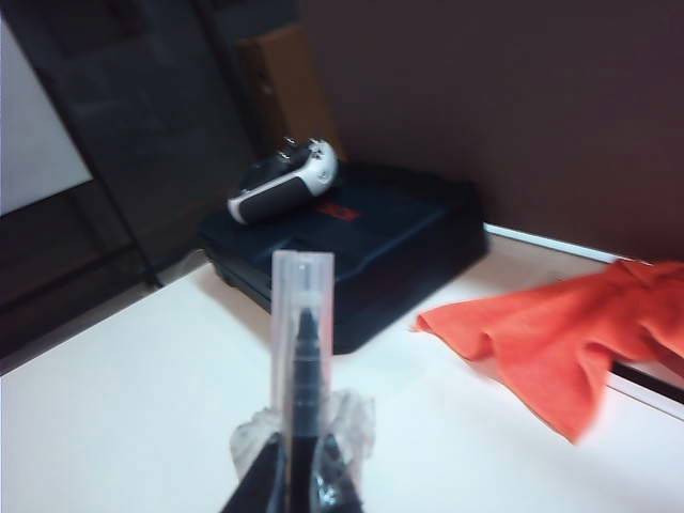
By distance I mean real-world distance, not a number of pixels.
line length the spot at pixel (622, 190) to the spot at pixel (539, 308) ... 0.14 metres
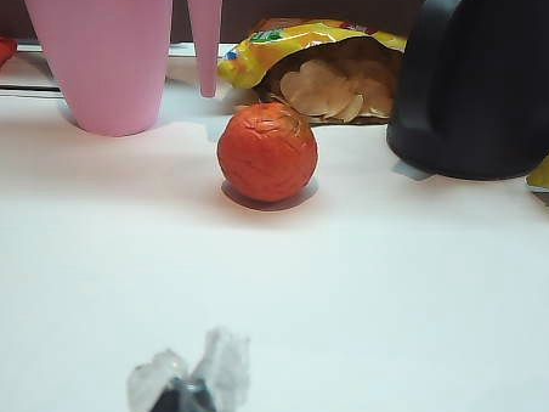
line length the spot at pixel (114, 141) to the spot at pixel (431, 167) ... 0.28 metres
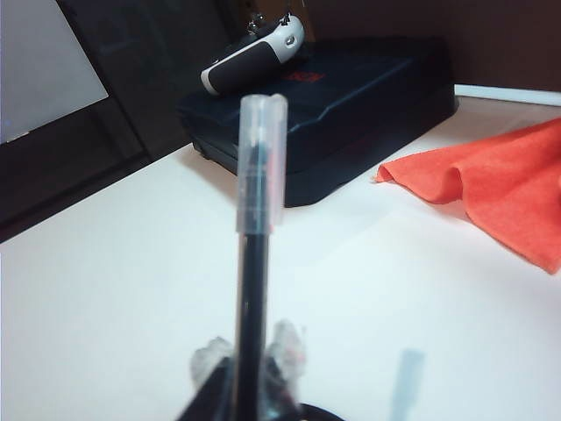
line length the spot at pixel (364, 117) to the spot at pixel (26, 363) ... 0.42 metres
